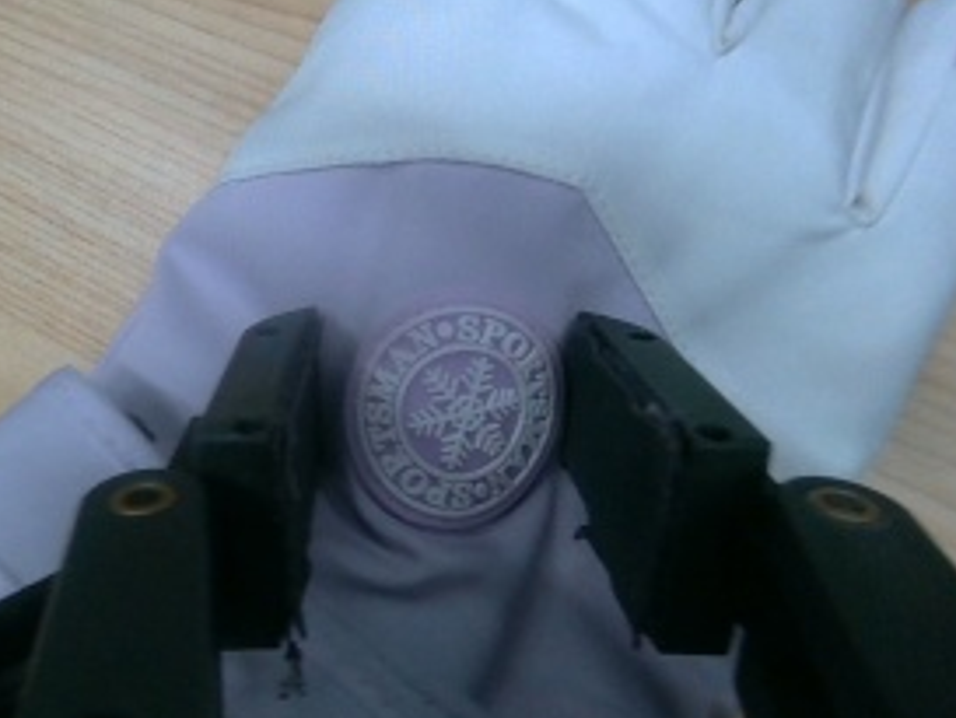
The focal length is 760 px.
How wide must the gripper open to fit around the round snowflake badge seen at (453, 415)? I'd say 1.0 in.
